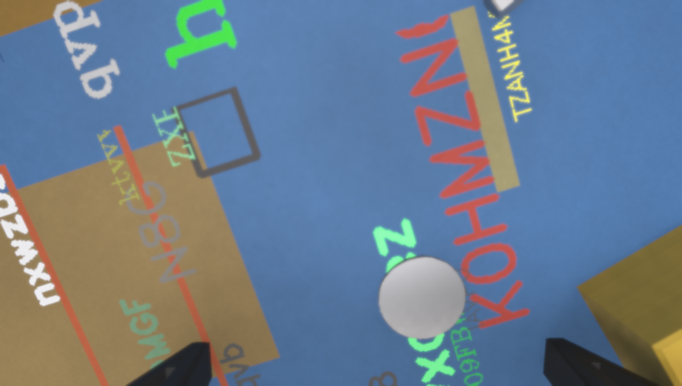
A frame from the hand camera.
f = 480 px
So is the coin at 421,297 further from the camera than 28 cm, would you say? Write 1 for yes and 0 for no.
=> 0
